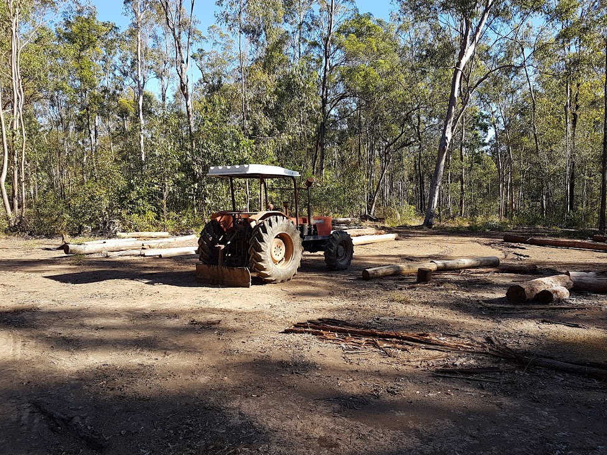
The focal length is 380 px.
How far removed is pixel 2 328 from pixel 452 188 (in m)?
52.1

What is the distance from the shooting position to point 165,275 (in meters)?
9.09

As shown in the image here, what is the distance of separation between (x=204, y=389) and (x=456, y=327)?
10.8 feet

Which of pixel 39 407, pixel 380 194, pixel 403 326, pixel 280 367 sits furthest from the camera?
pixel 380 194

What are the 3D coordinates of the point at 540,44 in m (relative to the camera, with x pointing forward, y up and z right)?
(23.22, 11.13, 14.44)

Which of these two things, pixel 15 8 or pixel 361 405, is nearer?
pixel 361 405

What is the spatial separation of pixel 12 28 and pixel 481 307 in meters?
25.0

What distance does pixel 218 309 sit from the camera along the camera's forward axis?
5987mm

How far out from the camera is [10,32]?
2145cm

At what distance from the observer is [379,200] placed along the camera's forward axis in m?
49.6

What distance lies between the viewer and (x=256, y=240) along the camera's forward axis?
7.11 metres

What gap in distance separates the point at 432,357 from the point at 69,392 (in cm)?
345

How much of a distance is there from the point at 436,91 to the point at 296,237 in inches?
1107

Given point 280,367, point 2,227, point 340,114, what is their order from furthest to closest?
point 340,114
point 2,227
point 280,367

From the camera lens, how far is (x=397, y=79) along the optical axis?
92.3 feet

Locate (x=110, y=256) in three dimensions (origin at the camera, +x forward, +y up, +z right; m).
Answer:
(12.36, -0.94, -6.19)

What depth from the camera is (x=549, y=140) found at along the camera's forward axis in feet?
110

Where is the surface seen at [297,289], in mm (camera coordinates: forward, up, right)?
(7270, -1181, -105)

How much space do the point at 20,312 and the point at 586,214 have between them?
108 feet

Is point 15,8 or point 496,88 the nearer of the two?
point 15,8

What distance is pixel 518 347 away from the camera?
4258 mm

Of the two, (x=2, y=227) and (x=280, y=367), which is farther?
(x=2, y=227)

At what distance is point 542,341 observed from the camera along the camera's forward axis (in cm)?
441
